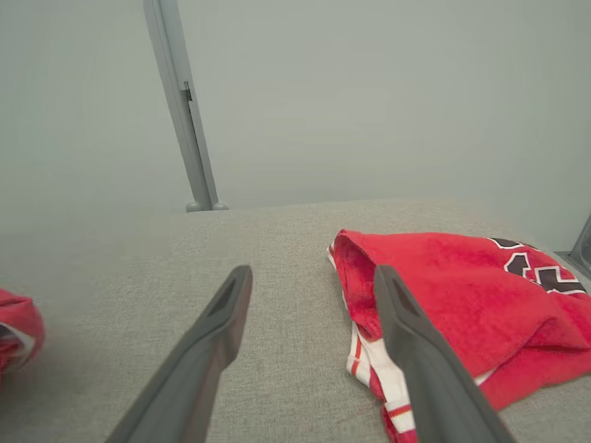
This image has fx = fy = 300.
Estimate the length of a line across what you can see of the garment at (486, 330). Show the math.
True size ≈ 14.1 cm
Endpoints: (451, 233), (513, 402)
Size in the image = √((513 − 451)² + (402 − 233)²) = 180 px
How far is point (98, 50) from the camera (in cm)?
55.6
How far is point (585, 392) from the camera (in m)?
0.20
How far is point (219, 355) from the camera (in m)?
0.08
